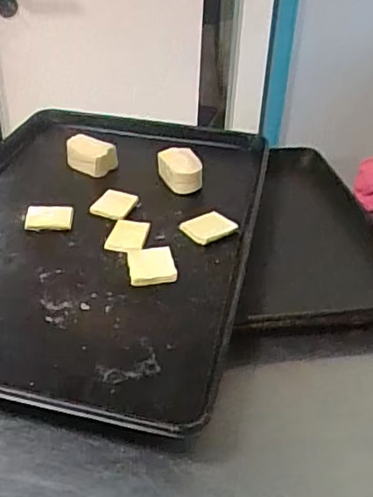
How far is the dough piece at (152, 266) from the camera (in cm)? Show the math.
Edge pixels: (128, 270), (174, 263)
Physical size: about 5.5 cm
Apparent size = sqrt((174 - 128)^2 + (270 - 263)^2) = 47 px
Focal length: about 590 px
Depth = focal length * physical size / apparent size = 590 * 5.5 / 47 = 69.0 cm
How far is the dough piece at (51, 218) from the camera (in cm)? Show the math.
Edge pixels: (24, 218), (73, 218)
Physical size: about 6.3 cm
Apparent size = 73 - 24 = 49 px
Depth = focal length * physical size / apparent size = 590 * 6.3 / 49 = 75.9 cm
